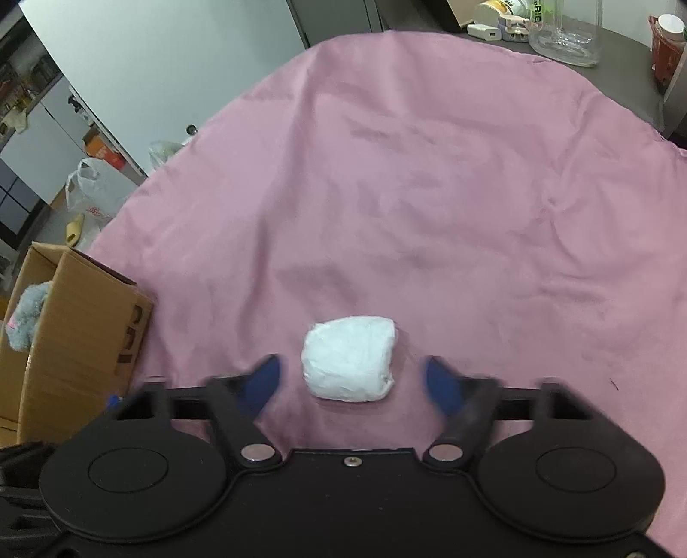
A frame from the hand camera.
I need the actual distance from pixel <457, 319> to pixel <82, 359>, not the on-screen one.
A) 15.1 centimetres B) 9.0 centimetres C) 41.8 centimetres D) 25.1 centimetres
D

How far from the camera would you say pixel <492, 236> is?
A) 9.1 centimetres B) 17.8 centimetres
B

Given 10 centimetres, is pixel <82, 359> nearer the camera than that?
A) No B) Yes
A

